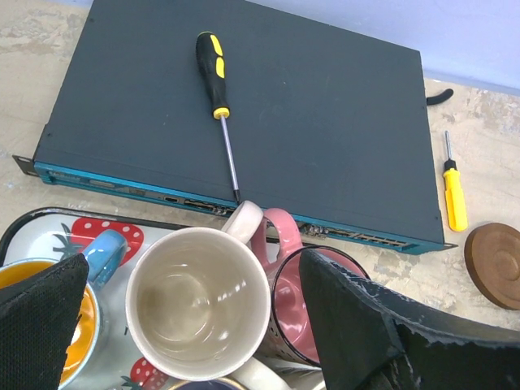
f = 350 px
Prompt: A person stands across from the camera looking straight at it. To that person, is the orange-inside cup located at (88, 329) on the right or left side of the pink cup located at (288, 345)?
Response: Right.

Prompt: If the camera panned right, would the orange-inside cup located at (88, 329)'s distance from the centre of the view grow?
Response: Yes.

